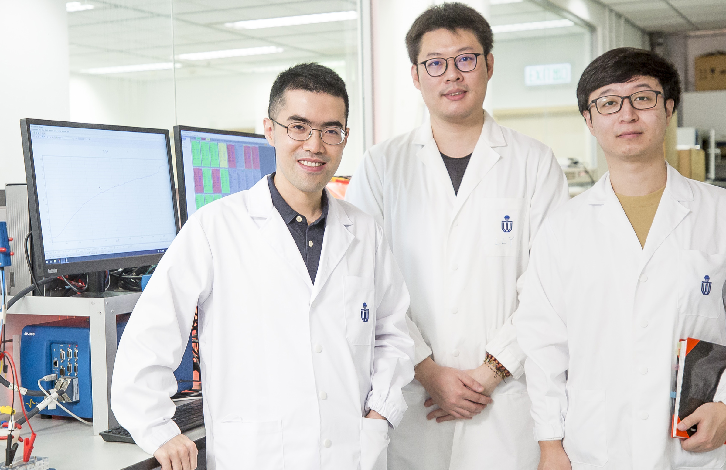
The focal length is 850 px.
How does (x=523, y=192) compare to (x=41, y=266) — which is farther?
(x=523, y=192)

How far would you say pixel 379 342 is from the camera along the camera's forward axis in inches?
66.2

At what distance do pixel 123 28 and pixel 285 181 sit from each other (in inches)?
58.3

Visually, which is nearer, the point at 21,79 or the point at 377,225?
the point at 377,225

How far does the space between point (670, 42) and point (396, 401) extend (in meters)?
8.81

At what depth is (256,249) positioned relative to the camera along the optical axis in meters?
1.53

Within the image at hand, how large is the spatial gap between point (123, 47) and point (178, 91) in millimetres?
257

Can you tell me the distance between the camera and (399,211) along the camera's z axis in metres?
1.95

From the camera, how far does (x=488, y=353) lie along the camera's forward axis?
1815mm

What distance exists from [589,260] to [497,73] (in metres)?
5.29

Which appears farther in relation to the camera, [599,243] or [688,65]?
[688,65]

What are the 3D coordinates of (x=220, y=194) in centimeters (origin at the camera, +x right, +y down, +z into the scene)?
(-36, -10, 217)

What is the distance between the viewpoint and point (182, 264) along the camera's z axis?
1.47 meters

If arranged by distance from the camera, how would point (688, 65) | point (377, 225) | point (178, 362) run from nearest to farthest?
point (178, 362), point (377, 225), point (688, 65)

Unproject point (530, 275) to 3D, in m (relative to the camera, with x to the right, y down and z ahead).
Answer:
(0.34, 0.08, 1.74)

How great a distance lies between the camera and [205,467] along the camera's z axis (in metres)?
1.56

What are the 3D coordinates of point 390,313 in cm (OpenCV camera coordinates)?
(6, 16, 172)

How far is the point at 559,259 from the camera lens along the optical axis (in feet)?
5.52

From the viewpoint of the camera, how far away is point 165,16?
2.93m

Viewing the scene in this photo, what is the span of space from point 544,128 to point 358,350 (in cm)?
560

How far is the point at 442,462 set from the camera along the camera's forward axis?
1.85 m

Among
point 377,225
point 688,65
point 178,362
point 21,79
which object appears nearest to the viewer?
point 178,362

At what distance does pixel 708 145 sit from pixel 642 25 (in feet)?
4.63
